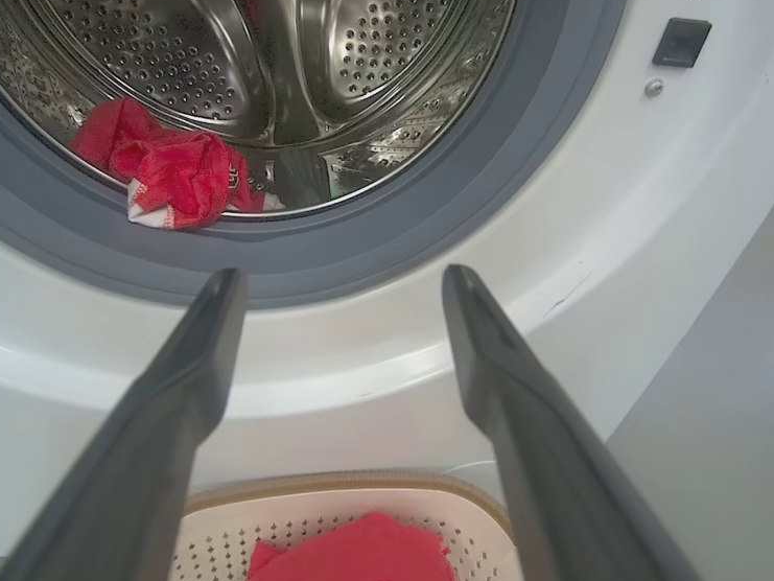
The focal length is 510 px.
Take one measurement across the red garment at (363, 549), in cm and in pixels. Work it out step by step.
Actual span ~ 15.3 cm
Edges: (255, 549), (445, 549)
Span in pixels = 445 - 255 = 190 px
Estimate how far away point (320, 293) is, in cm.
31.3
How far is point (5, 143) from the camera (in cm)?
27.6
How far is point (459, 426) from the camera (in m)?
0.390
